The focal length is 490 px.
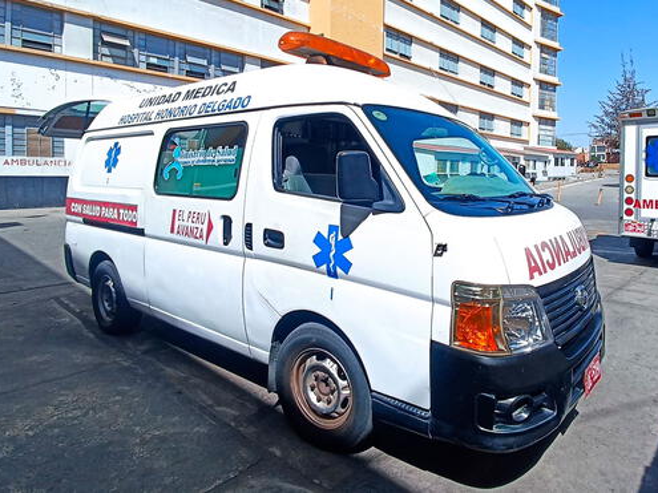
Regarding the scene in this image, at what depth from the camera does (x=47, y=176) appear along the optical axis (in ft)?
63.1

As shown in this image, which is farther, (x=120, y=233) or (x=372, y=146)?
(x=120, y=233)

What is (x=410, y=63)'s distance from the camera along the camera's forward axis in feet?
110

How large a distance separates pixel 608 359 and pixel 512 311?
2.91m

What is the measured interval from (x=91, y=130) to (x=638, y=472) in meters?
5.99

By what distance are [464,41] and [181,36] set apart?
88.7 feet

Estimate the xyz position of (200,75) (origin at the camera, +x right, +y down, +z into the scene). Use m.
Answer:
(-5.81, -7.76, 22.53)

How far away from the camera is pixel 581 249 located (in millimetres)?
3241

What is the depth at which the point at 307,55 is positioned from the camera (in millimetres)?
4014

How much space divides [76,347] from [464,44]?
4197 centimetres

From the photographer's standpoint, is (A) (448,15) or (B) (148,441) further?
(A) (448,15)

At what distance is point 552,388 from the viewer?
2518 mm

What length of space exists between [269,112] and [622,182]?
7.96 metres

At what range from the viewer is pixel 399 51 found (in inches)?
1332

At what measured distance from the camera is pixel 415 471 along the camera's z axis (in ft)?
9.52

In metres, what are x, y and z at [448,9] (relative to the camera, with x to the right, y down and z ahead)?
(9.56, -18.88, 38.72)

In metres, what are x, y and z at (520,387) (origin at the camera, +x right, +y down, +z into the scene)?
(0.95, 0.70, 2.39)

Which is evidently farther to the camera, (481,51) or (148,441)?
(481,51)

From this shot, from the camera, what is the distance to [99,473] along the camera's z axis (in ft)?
9.44

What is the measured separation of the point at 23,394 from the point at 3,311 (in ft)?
9.00

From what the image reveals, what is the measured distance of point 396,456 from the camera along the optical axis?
3062 mm

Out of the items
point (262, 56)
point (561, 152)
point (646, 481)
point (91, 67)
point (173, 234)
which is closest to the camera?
point (646, 481)

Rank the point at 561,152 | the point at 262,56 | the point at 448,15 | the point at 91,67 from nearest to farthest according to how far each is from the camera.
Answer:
the point at 91,67 → the point at 262,56 → the point at 448,15 → the point at 561,152
